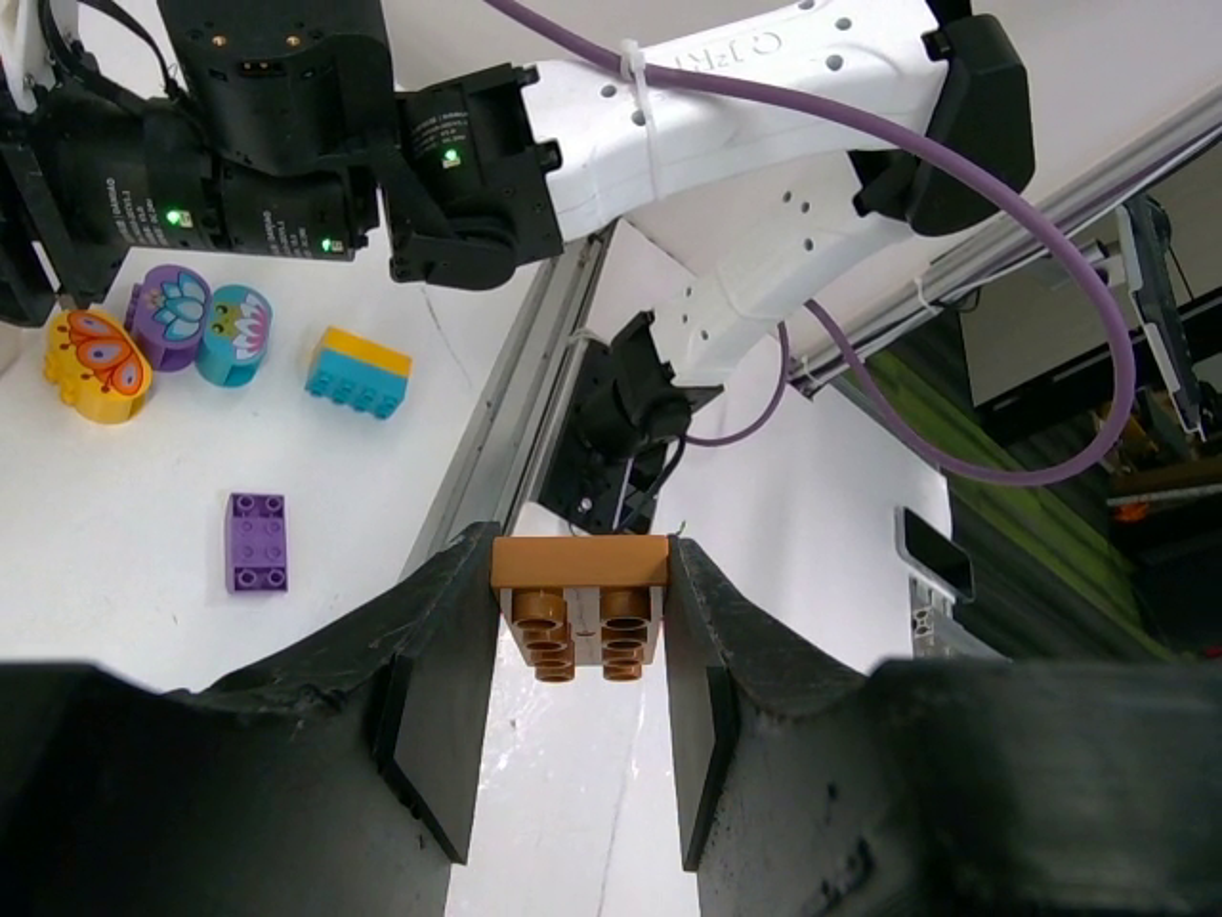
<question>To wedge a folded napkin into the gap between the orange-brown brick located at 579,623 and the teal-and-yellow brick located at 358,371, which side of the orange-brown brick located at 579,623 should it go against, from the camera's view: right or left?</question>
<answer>left</answer>
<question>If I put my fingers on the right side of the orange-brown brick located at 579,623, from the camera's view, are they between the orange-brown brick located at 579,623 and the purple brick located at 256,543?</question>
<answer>no</answer>
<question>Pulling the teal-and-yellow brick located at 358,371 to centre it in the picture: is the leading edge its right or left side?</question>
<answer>right</answer>
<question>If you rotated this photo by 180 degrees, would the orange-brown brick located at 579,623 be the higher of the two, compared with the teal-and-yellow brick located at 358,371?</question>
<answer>yes</answer>
